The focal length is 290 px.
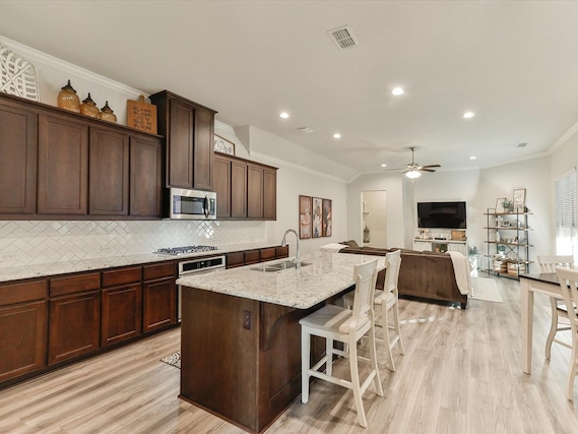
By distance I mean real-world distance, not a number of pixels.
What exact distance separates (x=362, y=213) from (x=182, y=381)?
7721 millimetres

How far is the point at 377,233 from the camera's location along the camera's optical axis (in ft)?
32.3

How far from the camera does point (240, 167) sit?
16.5 feet

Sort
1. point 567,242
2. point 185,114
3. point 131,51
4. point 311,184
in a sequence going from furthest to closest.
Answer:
point 311,184 > point 567,242 > point 185,114 > point 131,51

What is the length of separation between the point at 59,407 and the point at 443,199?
8835mm

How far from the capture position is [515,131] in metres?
4.76

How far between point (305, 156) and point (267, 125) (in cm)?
186

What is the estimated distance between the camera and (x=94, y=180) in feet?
10.4

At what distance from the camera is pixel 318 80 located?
3.23m

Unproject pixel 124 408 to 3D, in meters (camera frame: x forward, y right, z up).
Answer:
(2.20, -1.21, -1.41)

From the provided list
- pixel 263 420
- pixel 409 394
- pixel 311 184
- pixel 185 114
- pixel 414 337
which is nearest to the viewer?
pixel 263 420

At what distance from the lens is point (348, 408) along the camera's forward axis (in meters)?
2.14

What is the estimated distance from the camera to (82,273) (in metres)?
2.79

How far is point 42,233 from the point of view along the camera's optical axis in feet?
9.94

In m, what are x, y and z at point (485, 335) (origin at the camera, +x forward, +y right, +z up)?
(3.38, 2.36, -1.43)

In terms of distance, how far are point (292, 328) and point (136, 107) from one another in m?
3.23

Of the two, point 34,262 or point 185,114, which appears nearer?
point 34,262

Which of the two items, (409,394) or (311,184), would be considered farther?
(311,184)

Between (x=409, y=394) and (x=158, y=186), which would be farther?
(x=158, y=186)

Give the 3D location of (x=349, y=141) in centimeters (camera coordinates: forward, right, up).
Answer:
(567, 121, 148)

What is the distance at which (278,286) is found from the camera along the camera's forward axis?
200cm

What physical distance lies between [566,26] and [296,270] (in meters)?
2.90

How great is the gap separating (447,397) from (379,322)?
1268 mm
